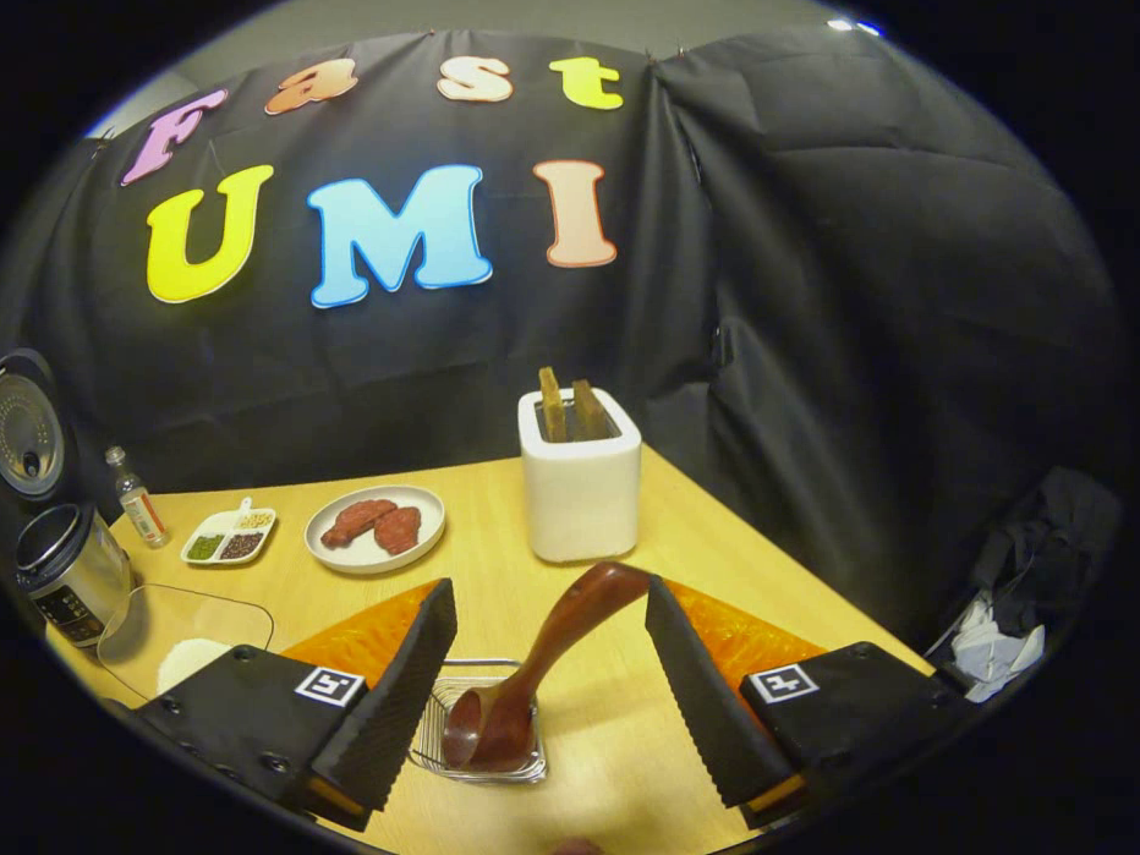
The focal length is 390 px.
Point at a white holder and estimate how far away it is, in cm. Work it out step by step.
Pixel: (581, 473)
Edges: (524, 479), (639, 468)
Span in pixels = √((639 − 524)² + (479 − 468)²) = 116 px
Real span ≈ 11.2 cm
Depth = focal length × real span / span in pixels = 390 × 11.2 / 116 = 37.7 cm
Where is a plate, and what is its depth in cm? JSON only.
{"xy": [354, 559], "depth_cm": 43.6}
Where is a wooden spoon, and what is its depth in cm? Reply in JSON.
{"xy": [489, 716], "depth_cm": 15.4}
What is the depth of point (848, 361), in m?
0.59
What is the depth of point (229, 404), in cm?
62.6
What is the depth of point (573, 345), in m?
0.83
